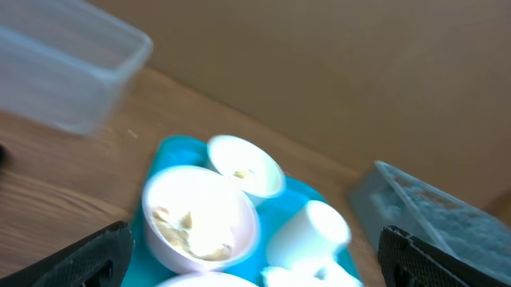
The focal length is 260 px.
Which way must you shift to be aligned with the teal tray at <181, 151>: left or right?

left

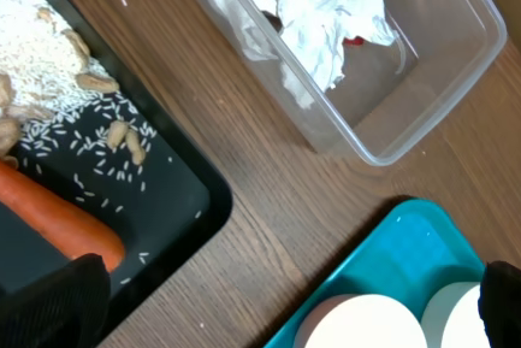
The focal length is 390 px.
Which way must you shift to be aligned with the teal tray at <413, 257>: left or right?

right

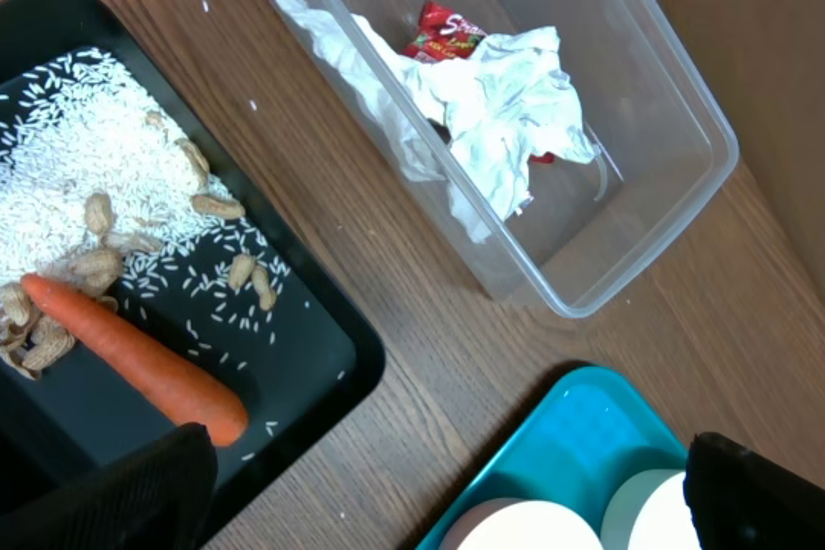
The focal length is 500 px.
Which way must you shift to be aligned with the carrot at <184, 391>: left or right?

left

